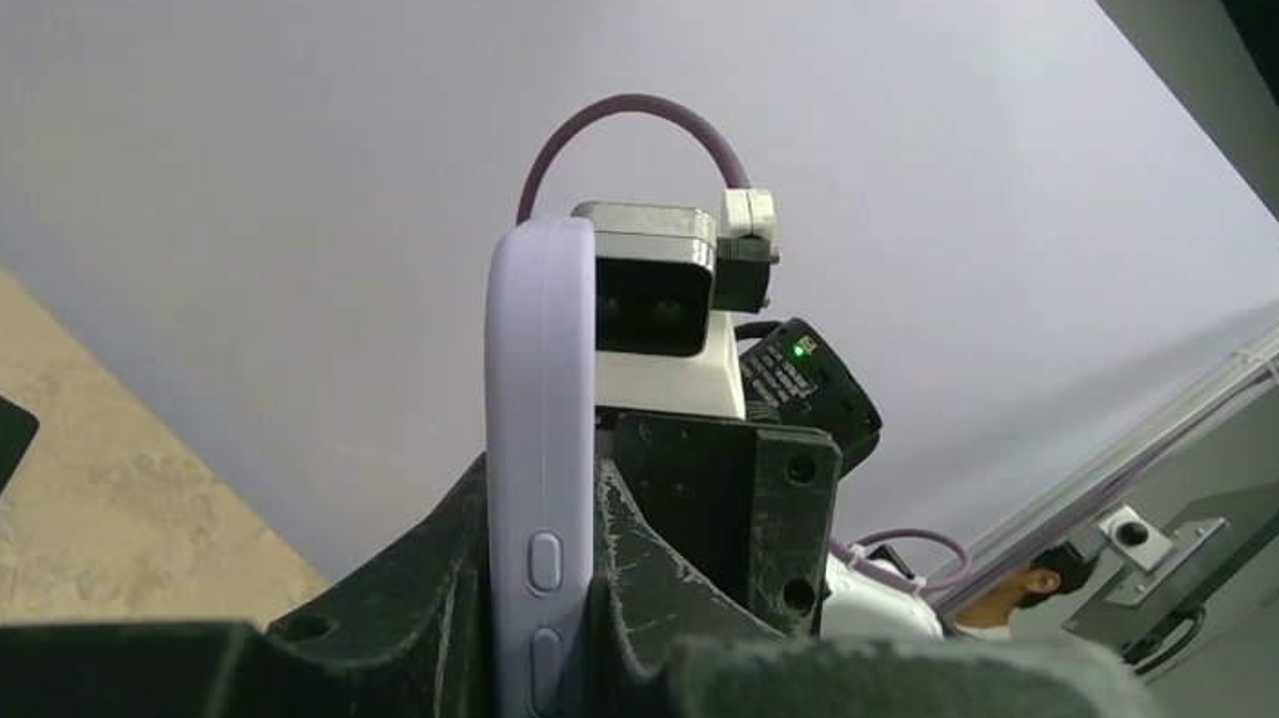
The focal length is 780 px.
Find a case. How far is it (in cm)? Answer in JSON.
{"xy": [541, 413], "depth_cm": 8.6}
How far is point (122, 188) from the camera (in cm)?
70.2
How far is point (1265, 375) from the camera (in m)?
0.734
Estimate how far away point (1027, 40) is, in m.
0.700
